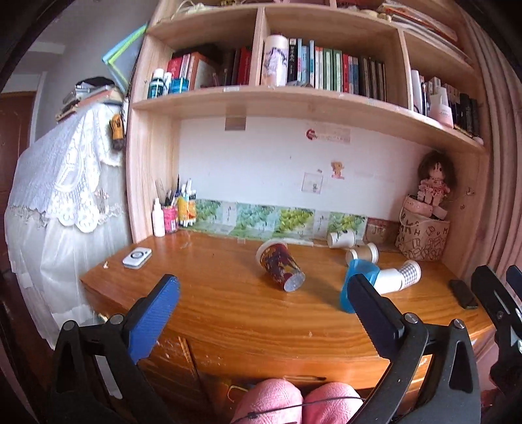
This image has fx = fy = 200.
> Give me the longest visible dimension of the brown-sleeved paper cup. Report lengths in cm. No need to be exact.
13
> Verify: width of the brown-sleeved paper cup > 15 centimetres? Yes or no?
no
> What's the camera depth reading for the brown-sleeved paper cup? Report lengths in cm. No need to be exact.
45
> What's the range from the camera to the patterned bag? Report lengths in cm. No need to be exact.
55
> Judging from the image, how far is the patterned bag near x=421, y=239 from the brown-sleeved paper cup near x=274, y=256? Report lengths in cm. No need to be exact.
56
